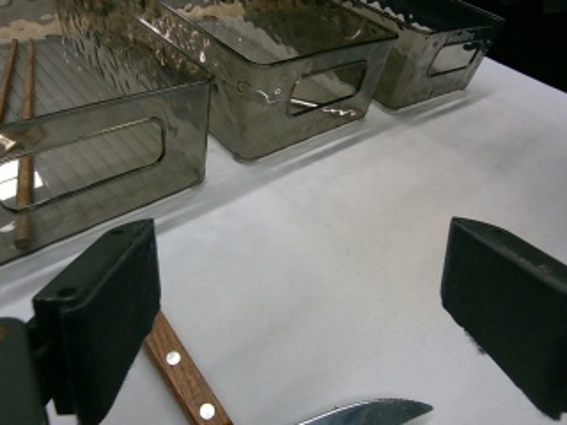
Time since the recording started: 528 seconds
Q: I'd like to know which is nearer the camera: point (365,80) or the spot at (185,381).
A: The spot at (185,381).
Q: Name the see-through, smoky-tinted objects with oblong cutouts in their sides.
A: Clear plastic storage bins
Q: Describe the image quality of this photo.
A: Somewhat grainy and slightly soft
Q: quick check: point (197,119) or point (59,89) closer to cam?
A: Point (197,119).
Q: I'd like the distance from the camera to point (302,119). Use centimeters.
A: 29.4 centimetres.
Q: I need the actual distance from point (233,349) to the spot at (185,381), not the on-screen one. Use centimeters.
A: 2.9 centimetres.
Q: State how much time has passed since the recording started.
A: 528 seconds have passed since the recording started.
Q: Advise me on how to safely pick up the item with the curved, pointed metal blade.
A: Keep clear of the blade's edge and tip, and grasp it by its handle.
